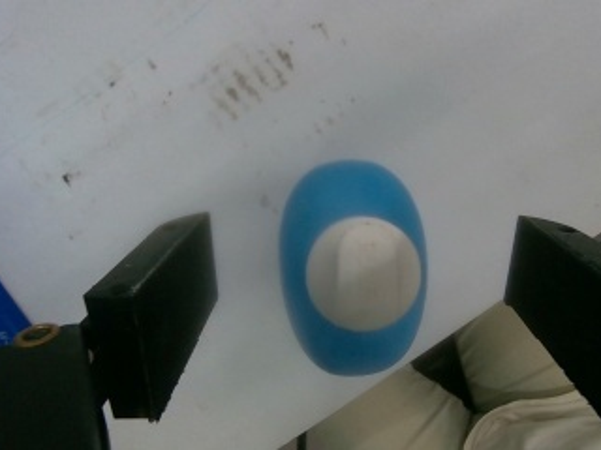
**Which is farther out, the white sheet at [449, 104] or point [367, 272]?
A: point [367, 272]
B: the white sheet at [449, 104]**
B

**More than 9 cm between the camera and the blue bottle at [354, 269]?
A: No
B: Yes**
B

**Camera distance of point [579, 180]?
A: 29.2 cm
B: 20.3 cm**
A

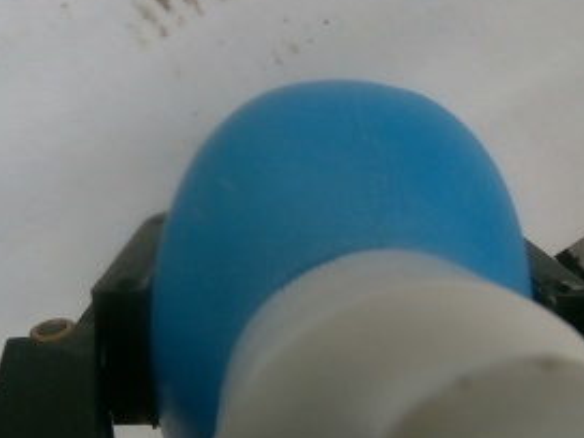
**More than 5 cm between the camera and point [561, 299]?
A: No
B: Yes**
B

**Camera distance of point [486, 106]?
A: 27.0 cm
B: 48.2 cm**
A

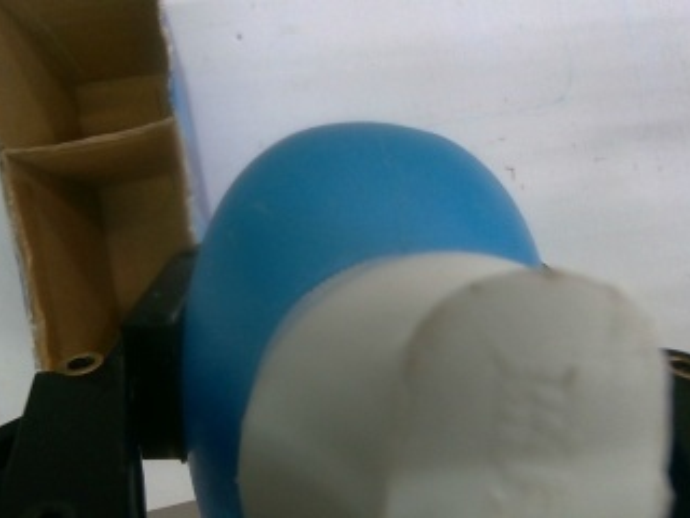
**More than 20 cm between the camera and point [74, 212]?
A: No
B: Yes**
B

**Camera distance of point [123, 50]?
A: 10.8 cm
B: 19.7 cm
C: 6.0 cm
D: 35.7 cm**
D

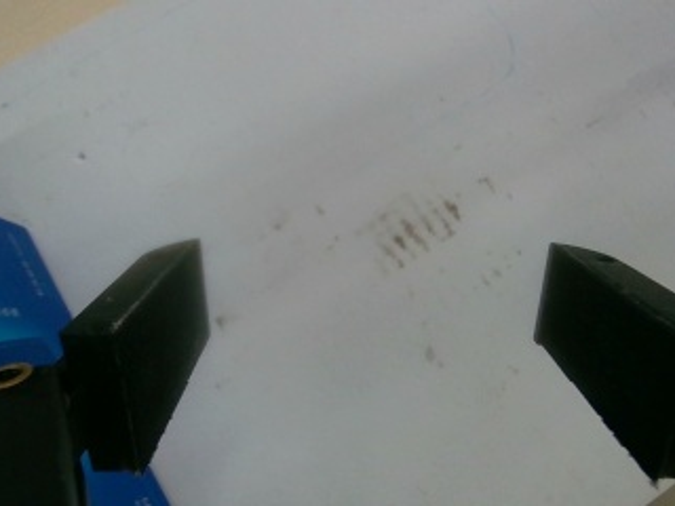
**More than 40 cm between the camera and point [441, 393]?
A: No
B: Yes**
A

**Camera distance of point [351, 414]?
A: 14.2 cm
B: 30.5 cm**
B

